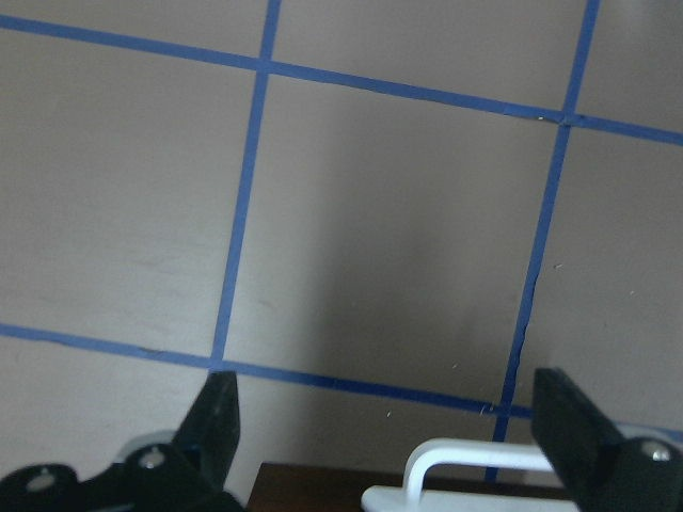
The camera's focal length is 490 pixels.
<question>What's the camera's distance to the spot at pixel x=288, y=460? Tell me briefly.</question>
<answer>The range from the camera to the spot at pixel x=288, y=460 is 404 millimetres.</answer>
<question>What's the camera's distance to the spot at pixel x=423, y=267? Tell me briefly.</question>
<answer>The range from the camera to the spot at pixel x=423, y=267 is 408 millimetres.</answer>
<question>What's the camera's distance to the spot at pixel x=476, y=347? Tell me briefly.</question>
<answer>The range from the camera to the spot at pixel x=476, y=347 is 408 millimetres.</answer>
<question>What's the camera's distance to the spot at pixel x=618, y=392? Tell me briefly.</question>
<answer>The range from the camera to the spot at pixel x=618, y=392 is 410 millimetres.</answer>
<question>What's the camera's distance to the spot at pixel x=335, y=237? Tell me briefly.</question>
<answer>The range from the camera to the spot at pixel x=335, y=237 is 407 millimetres.</answer>
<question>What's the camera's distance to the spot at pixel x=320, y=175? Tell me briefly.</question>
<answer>The range from the camera to the spot at pixel x=320, y=175 is 407 millimetres.</answer>
